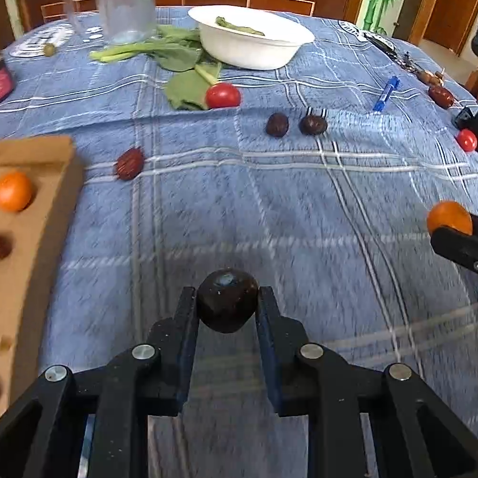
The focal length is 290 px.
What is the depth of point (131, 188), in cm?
20.8
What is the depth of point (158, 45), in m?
0.309
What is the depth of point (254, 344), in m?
0.152
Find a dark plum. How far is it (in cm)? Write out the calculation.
Location: (228, 305)
Endpoints: (204, 323), (250, 274)
Apparent size = √((250 − 204)² + (323 − 274)²) = 67 px
True size ≈ 2.7 cm
Distance from the camera = focal length × true size ÷ apparent size = 290 × 2.7 ÷ 67 = 11.7 cm
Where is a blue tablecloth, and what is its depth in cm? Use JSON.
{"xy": [277, 208], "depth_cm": 20.5}
